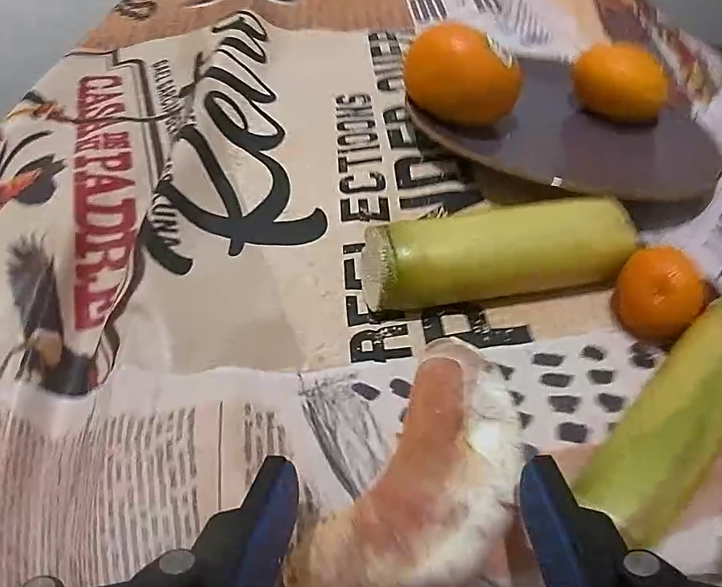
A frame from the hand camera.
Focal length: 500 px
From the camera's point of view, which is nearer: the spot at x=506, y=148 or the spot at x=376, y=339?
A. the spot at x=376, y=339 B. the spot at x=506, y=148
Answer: A. the spot at x=376, y=339
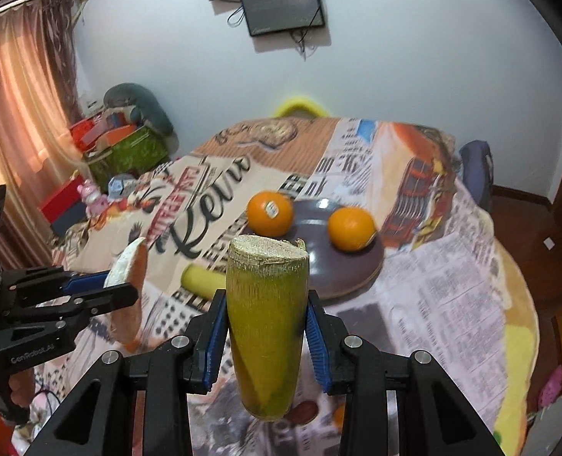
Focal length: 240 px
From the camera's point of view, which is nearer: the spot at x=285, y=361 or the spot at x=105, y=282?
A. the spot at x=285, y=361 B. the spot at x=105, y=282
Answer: A. the spot at x=285, y=361
